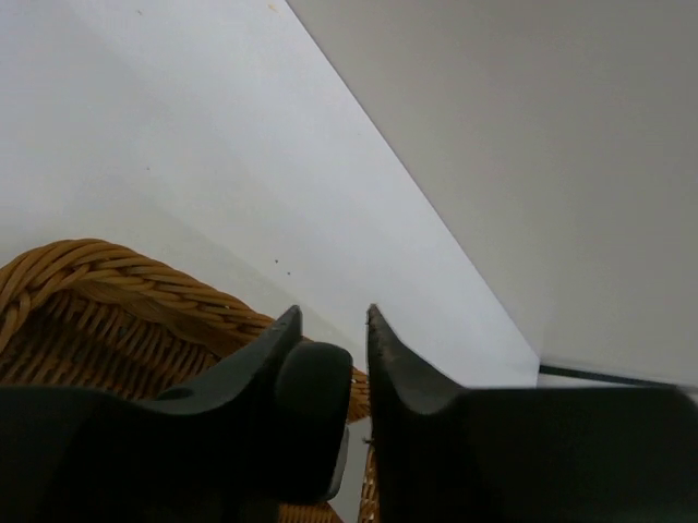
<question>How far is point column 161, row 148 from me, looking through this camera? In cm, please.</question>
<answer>Approximately 23.8 cm.</answer>
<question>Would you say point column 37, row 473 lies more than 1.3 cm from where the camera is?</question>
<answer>Yep.</answer>
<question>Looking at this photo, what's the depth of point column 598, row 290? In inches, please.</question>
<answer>Approximately 19.2 in.</answer>
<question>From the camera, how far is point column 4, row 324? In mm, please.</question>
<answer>Approximately 136 mm.</answer>
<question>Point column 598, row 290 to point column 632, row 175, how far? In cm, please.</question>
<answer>Approximately 19.1 cm.</answer>
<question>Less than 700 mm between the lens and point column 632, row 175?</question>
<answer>Yep.</answer>
